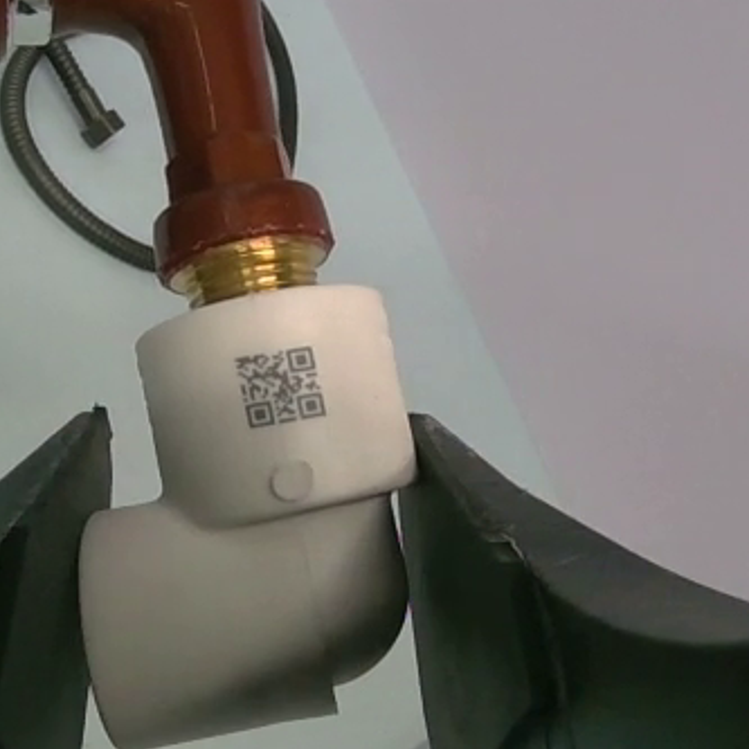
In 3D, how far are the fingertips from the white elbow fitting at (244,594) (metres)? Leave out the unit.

0.04

